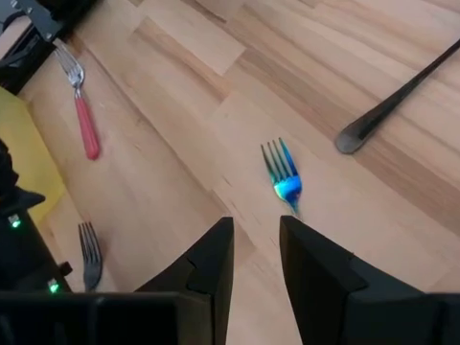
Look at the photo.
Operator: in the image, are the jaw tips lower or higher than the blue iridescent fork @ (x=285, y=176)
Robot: In the image, the jaw tips appear lower than the blue iridescent fork @ (x=285, y=176).
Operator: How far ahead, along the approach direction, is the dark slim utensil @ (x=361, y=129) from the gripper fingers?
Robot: The dark slim utensil @ (x=361, y=129): 15.8 cm.
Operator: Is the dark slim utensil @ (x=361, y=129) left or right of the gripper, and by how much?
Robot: Looks like 9.7 cm to the right.
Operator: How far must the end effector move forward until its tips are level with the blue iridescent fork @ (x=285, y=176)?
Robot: Still 15.8 cm.
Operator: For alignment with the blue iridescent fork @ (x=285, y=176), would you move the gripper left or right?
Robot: Right!
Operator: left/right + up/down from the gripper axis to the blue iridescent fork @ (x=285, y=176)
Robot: The gripper should go 3.6 cm to the right and 4.2 cm down.
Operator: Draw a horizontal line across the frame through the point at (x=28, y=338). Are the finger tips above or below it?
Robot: In the frame, the finger tips are above the point at (x=28, y=338).
